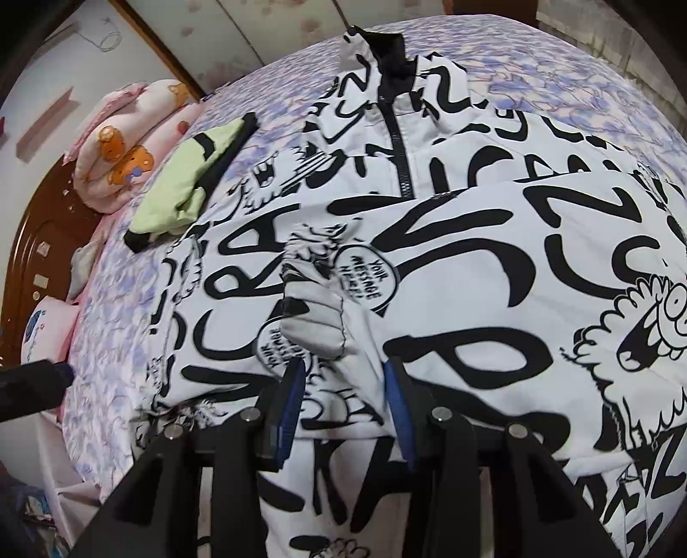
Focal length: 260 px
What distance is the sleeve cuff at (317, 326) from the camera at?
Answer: It's about 12.8 cm away.
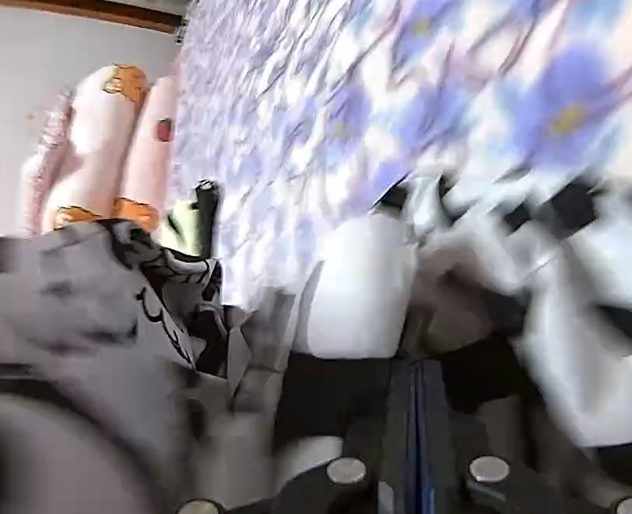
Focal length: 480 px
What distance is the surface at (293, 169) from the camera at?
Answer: It's about 39.8 cm away.
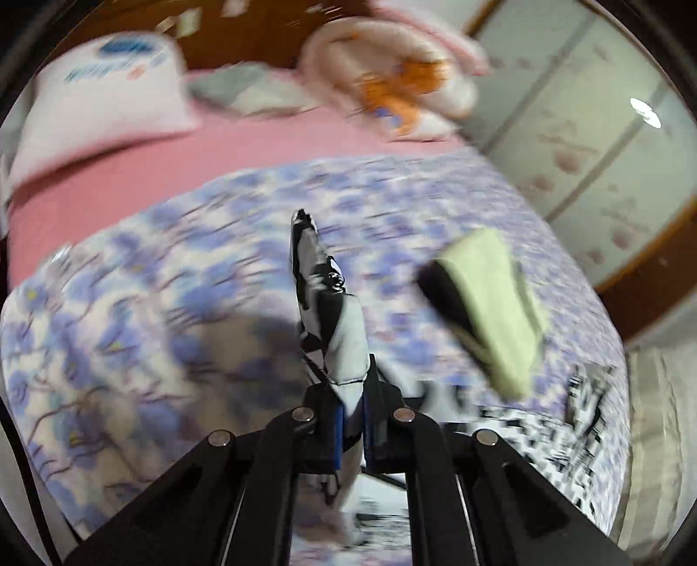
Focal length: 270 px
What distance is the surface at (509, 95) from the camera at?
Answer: It's about 128.3 cm away.
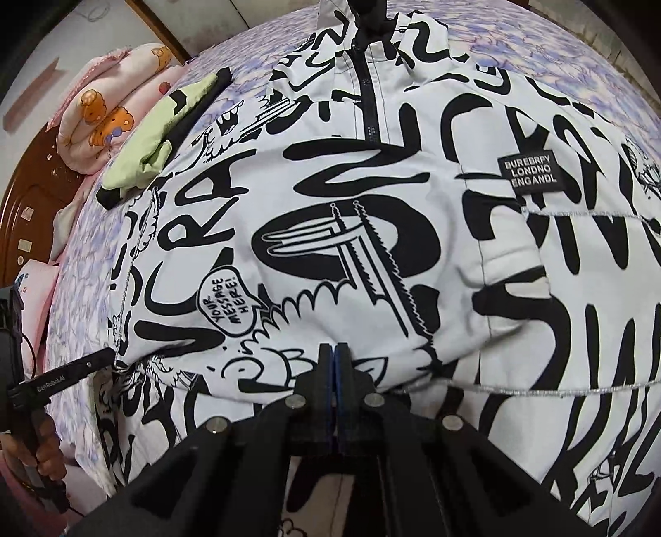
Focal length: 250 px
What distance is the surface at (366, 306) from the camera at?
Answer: It's about 12.3 cm away.
